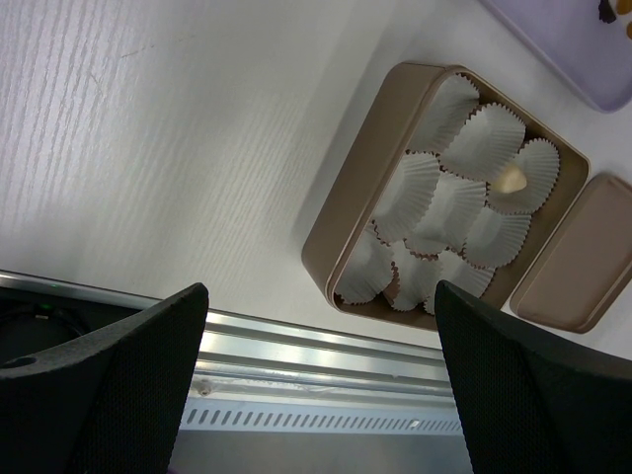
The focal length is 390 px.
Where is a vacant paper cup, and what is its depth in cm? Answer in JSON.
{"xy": [405, 201], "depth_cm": 31.1}
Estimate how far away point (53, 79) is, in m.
0.207
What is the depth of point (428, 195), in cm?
30.0
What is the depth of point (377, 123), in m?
0.267
